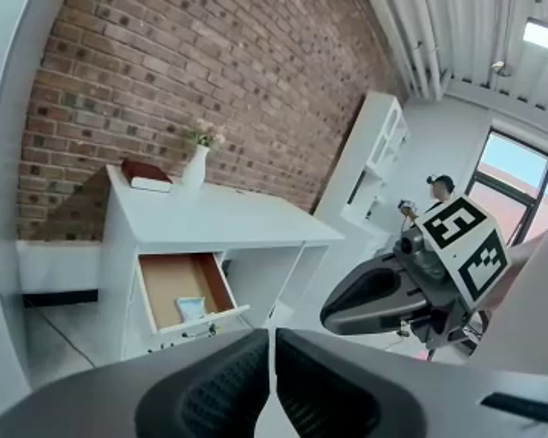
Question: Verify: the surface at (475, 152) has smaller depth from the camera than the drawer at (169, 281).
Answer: no

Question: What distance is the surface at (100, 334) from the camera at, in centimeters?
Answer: 94.9

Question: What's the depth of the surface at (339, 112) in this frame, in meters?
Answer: 1.960

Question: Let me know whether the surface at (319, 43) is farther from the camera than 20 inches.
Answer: yes

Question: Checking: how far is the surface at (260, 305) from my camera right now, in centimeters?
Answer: 145.1

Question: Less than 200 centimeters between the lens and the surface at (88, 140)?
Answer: yes

